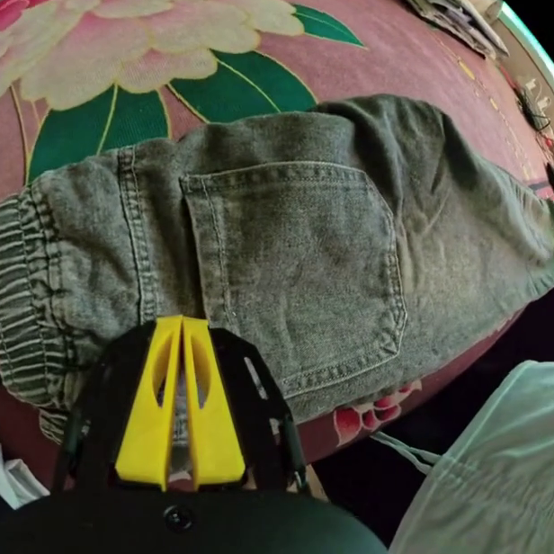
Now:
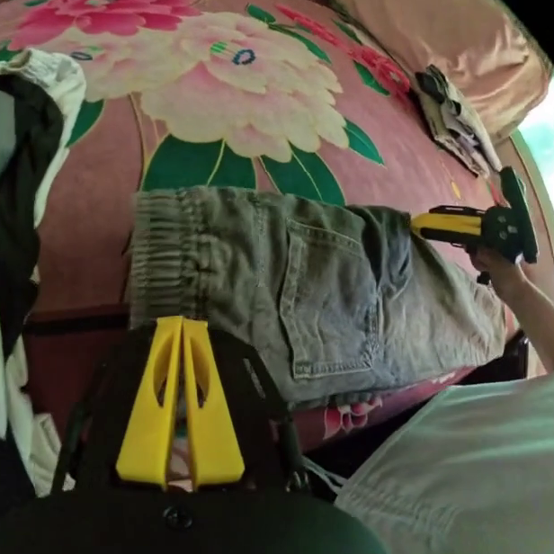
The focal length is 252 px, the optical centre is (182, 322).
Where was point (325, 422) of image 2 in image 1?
[335, 427]
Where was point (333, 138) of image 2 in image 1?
[279, 28]
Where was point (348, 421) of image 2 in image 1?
[372, 419]
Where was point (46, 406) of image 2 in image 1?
[15, 452]
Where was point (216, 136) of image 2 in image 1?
[106, 84]
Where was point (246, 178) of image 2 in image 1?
[153, 120]
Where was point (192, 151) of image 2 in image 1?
[77, 117]
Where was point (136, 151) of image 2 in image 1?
[18, 150]
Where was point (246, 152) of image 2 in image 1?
[149, 85]
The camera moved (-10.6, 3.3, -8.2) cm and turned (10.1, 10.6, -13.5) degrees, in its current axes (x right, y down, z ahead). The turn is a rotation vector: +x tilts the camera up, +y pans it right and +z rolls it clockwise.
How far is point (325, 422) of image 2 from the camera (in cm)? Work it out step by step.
Match in image 1: (335, 427)
Lens distortion: too large to triangulate
Depth ≈ 28.6 cm
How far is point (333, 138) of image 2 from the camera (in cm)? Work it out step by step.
Match in image 1: (279, 28)
Lens distortion: too large to triangulate
Depth ≈ 32.6 cm
